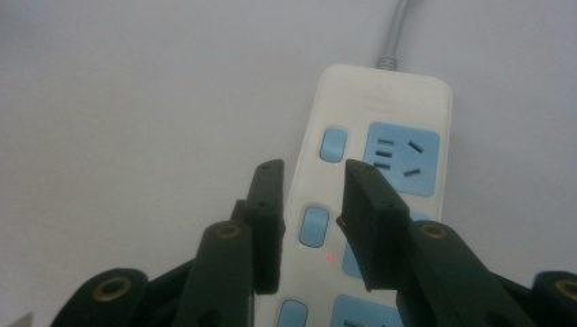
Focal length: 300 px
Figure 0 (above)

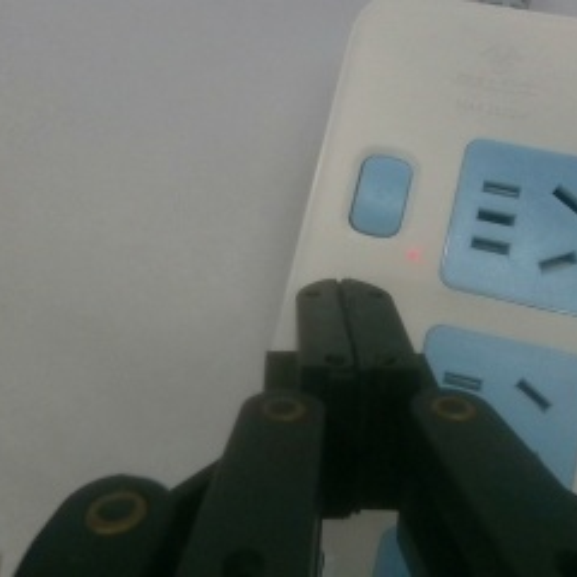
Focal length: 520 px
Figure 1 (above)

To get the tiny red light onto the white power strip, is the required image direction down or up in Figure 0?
up
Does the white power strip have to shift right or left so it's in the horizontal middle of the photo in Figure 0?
left
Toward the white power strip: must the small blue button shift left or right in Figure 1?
right
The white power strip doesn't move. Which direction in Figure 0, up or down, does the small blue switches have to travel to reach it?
up
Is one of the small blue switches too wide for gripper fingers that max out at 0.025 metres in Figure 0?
No.
